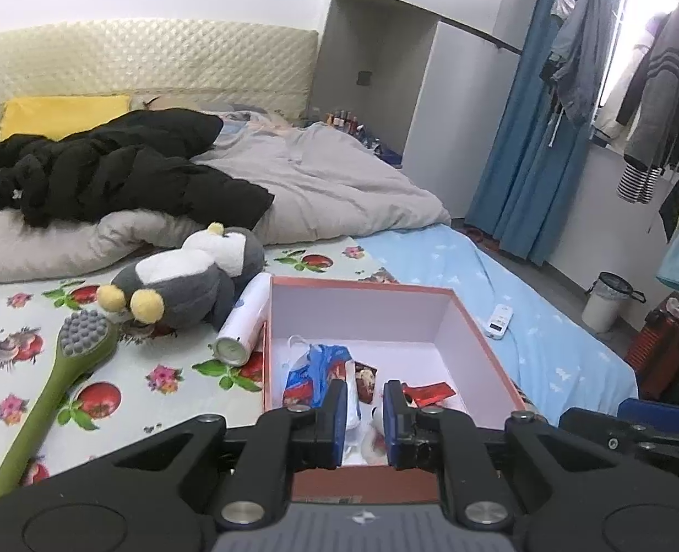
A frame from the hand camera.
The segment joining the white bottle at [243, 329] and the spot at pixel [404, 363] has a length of 0.9 feet.
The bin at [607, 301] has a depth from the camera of 6.3 feet.
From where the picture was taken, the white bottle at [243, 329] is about 2.0 feet away.
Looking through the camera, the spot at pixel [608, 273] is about 6.6 feet away.
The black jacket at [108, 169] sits 2.5 feet from the camera.
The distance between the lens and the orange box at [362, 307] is 2.2 feet.
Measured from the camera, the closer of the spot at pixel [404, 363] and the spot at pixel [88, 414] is the spot at pixel [88, 414].
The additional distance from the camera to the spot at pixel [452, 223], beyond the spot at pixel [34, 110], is 4.6 feet.
